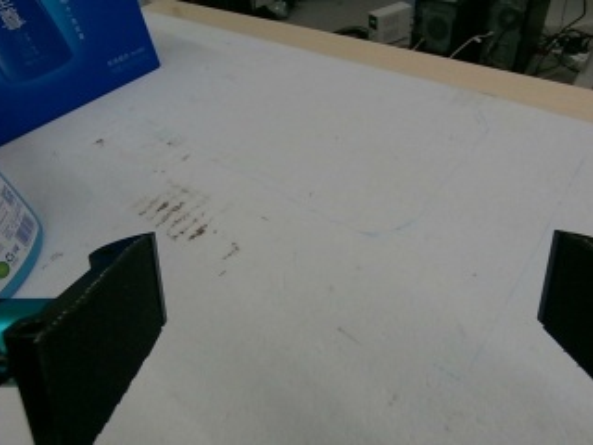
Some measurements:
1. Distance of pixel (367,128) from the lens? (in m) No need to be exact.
0.34 m.
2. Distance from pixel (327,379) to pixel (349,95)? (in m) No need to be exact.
0.28 m.
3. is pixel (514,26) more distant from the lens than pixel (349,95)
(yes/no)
Yes.
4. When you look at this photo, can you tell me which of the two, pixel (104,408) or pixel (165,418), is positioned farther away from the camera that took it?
Pixel (165,418).
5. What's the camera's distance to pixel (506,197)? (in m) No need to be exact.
0.27 m.
